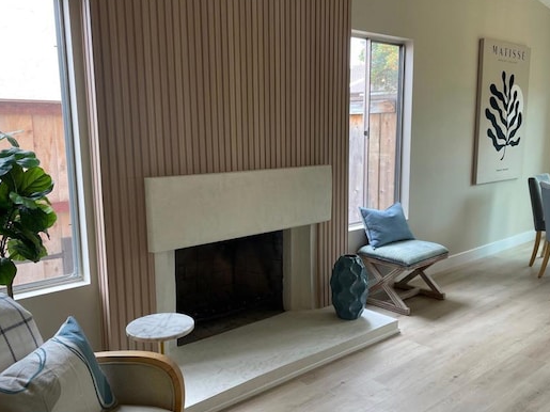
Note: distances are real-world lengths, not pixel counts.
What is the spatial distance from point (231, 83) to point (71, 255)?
132 cm

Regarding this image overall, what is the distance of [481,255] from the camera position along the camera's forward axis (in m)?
5.30

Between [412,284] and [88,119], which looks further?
[412,284]

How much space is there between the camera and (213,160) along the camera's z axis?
9.64ft

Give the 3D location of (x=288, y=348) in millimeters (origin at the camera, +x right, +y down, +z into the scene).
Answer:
(84, 857, 3005)

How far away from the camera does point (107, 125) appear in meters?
2.48

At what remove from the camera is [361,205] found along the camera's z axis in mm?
4257

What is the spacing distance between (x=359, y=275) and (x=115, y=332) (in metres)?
1.59

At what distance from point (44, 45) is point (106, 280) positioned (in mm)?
1235

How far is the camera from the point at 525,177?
581 centimetres

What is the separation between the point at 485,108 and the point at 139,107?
3.69 m

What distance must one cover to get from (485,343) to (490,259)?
221 cm

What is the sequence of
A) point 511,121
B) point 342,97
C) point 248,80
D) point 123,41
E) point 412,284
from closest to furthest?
1. point 123,41
2. point 248,80
3. point 342,97
4. point 412,284
5. point 511,121

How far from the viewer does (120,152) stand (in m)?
2.54

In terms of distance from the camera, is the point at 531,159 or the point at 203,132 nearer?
the point at 203,132

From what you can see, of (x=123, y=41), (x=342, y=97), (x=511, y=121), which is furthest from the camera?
(x=511, y=121)

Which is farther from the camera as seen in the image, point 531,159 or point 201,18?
point 531,159

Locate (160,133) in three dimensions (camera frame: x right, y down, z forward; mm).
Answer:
(-611, -385, 2684)

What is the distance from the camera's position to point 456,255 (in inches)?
197

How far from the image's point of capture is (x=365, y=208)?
409 cm

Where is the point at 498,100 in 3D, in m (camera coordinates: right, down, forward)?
(2.29, -1.08, 5.10)

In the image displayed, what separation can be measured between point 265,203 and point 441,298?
1847 millimetres

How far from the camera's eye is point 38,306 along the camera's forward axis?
251cm
